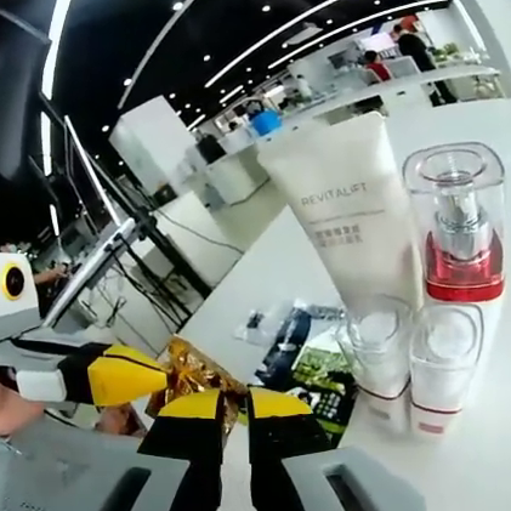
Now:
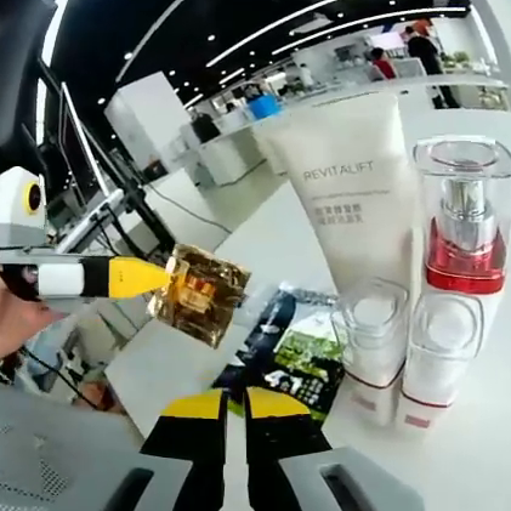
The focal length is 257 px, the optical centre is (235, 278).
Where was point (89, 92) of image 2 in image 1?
[92, 121]
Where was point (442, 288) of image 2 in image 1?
[442, 299]
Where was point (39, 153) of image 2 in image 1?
[48, 184]
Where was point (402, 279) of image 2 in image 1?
[404, 293]
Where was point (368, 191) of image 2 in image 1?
[364, 211]
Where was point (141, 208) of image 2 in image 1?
[153, 234]
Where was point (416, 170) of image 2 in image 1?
[407, 189]
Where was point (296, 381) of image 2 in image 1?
[315, 396]
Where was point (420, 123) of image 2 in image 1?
[419, 124]
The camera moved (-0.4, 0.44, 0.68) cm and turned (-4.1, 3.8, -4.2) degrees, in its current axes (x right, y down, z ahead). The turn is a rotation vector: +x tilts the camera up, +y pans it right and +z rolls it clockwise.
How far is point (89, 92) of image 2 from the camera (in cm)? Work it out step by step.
Match in image 1: (92, 121)
Lens distortion: too large to triangulate
Depth by eye ≈ 277.9 cm
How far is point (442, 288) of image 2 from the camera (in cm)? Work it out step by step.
Match in image 1: (442, 299)
Lens distortion: too large to triangulate
Depth by eye ≈ 7.2 cm
